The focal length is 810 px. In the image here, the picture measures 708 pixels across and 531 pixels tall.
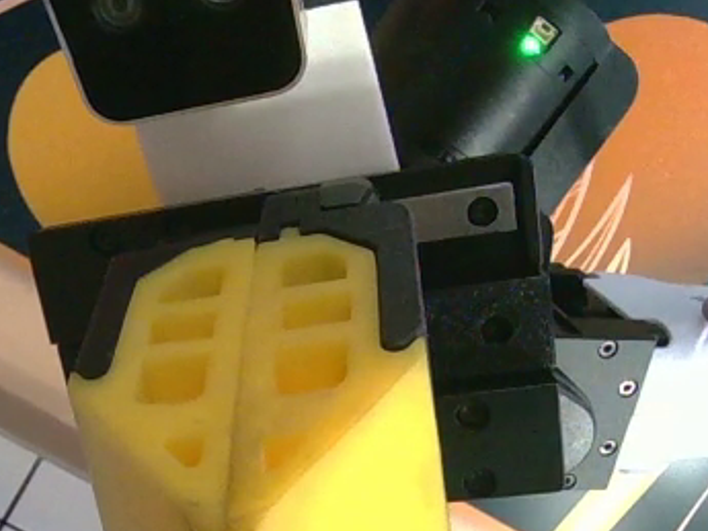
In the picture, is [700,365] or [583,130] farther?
[700,365]

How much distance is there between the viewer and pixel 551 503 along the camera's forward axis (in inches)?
29.58

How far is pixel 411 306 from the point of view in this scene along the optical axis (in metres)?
0.114

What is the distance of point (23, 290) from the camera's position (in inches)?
25.87

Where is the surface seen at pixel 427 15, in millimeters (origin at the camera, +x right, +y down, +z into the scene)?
(19, -65, 227)

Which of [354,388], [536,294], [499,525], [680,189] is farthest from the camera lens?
[499,525]

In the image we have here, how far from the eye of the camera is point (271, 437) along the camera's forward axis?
96mm

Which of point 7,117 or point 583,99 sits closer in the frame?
point 583,99

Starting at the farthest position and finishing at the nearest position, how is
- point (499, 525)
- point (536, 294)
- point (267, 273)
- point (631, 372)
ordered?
1. point (499, 525)
2. point (631, 372)
3. point (536, 294)
4. point (267, 273)

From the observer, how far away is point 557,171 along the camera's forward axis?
0.808 ft

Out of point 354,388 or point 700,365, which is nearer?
point 354,388

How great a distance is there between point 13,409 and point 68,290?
0.583 m

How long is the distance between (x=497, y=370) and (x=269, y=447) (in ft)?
0.271

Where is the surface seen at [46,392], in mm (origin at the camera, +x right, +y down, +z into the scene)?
(-271, 111, 682)

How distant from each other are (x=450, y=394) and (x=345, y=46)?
7.0 centimetres

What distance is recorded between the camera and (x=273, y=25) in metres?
0.146

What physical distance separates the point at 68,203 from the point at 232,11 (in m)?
0.543

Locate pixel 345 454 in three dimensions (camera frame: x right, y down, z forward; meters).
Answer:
(-0.001, 0.023, 0.096)

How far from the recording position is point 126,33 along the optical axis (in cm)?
14.4

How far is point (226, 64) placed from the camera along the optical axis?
148 millimetres

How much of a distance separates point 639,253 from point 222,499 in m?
0.655

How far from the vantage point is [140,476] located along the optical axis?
3.82 inches

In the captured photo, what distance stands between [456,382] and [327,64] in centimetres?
6.7
